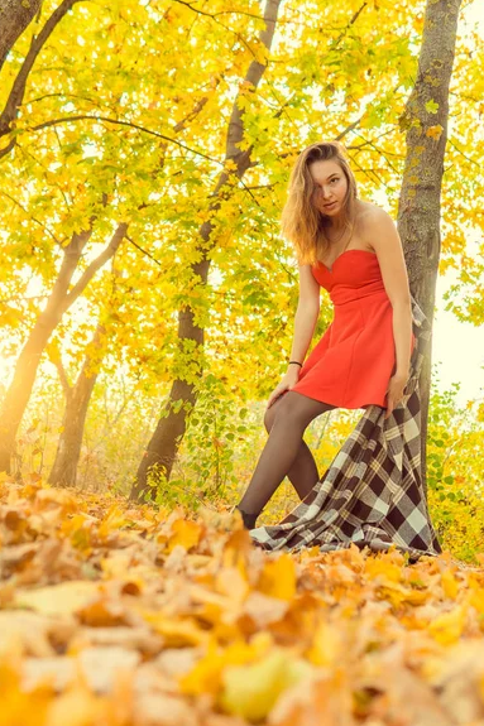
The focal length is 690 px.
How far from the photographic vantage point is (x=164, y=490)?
6476 mm

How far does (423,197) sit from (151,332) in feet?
22.8

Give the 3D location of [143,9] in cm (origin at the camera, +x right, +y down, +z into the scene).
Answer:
(-99, -354, 694)

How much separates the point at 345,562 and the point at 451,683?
169 cm

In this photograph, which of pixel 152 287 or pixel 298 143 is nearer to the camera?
pixel 298 143

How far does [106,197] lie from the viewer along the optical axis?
8.12m

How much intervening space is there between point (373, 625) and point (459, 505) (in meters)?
6.79

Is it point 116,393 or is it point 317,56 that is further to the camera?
point 116,393

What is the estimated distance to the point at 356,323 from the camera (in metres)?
3.42

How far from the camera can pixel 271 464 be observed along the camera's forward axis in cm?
316

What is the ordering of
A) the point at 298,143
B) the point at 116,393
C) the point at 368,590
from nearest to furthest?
the point at 368,590 < the point at 298,143 < the point at 116,393

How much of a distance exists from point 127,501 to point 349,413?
3.67 meters

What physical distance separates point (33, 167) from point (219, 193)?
1.82 meters

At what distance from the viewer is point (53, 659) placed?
0.80 metres

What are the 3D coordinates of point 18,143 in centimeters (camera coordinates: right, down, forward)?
(-228, -225, 707)

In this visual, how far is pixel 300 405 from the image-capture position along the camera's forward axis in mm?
3273

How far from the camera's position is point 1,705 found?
0.62 m

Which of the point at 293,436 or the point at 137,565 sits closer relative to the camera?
the point at 137,565

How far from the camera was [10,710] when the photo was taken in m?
0.61

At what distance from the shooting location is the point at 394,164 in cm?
858

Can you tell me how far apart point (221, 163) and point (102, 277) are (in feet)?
19.2

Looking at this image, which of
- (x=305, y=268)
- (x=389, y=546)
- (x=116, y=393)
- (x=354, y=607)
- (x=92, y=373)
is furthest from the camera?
(x=116, y=393)

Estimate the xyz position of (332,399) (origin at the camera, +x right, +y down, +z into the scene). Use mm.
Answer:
(426, 172, 3250)
